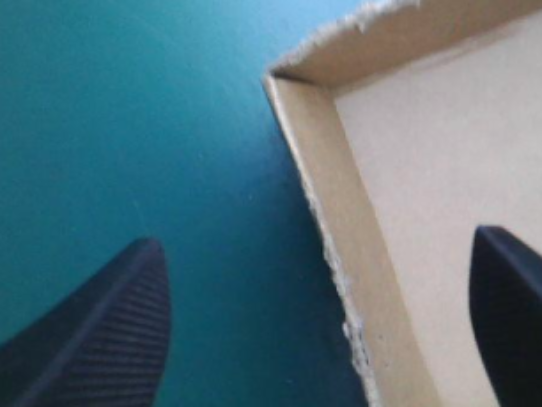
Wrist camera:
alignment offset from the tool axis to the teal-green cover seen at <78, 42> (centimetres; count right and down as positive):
[-12.1, -0.1]
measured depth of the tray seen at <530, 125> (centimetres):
30.1
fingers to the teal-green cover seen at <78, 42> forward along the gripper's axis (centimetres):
19.9
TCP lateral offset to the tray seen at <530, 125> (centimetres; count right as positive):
11.1
